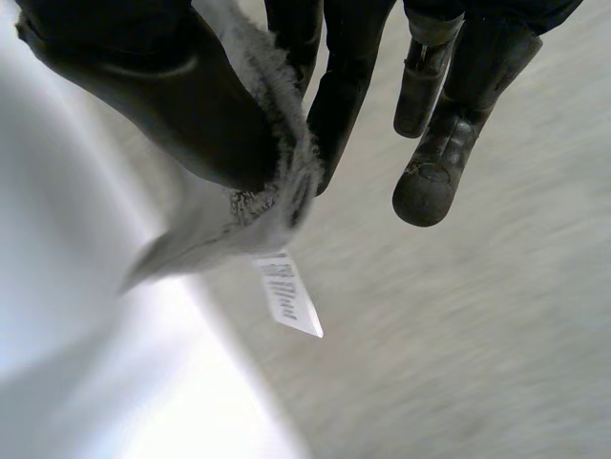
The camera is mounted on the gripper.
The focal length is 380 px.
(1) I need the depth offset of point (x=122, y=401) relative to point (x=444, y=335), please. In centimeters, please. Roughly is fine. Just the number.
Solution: -9
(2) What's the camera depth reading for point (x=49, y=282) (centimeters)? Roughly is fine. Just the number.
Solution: 49
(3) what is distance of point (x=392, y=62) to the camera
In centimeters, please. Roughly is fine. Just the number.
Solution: 56
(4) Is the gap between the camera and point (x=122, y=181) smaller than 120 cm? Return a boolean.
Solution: true
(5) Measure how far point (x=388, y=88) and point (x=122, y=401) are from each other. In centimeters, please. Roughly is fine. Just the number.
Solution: 58
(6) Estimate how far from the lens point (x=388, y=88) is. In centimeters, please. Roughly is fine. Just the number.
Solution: 57
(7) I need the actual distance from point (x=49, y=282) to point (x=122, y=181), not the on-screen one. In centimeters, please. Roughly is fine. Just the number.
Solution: 24
